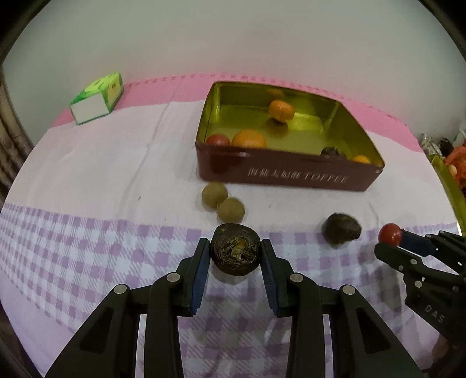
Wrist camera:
Prompt: Cropping away the lower part of the picture bit by bit, which of the red fruit at column 224, row 139 or the dark wrinkled fruit at column 235, row 243 is the last to remain?
[A] the red fruit [B] the dark wrinkled fruit
Response: A

Prompt: With only the camera's flash as light, would the dark wrinkled fruit at column 235, row 243 receive more flash light than the red fruit at column 224, row 139?
[A] no [B] yes
Response: B

Prompt: If the camera's view of one object were obstructed by the other after lining them up, which would be getting obstructed, the dark wrinkled fruit at column 235, row 243 or the red fruit at column 224, row 139?
[A] the red fruit [B] the dark wrinkled fruit
Response: A

